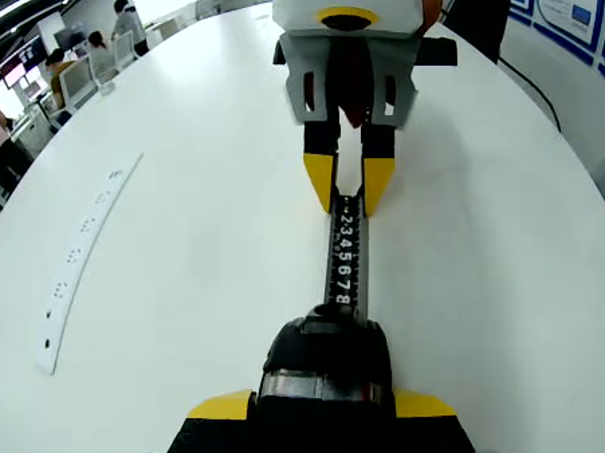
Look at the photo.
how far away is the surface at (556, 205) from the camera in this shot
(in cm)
around 19.1 centimeters
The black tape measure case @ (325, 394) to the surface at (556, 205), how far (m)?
around 0.274 meters
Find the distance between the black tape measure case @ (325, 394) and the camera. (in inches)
around 2.8 inches
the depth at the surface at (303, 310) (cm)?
around 17.9 centimeters
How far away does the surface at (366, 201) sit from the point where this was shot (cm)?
around 20.2 centimeters
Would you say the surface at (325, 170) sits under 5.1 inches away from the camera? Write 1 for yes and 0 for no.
0
